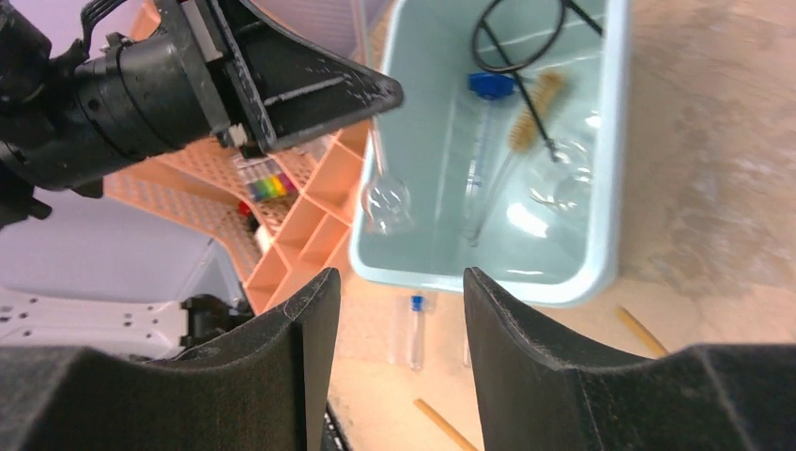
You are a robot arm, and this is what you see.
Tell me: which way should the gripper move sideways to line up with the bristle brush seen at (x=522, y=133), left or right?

right

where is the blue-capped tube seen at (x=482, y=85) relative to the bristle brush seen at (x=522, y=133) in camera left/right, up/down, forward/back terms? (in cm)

left by 4.3 centimetres; up by 5.2 centimetres; back by 0.1 centimetres

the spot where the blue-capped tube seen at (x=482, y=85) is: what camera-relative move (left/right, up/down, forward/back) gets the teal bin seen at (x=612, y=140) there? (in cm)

left by 4.1 centimetres; up by 10.3 centimetres; forward by 19.6 centimetres

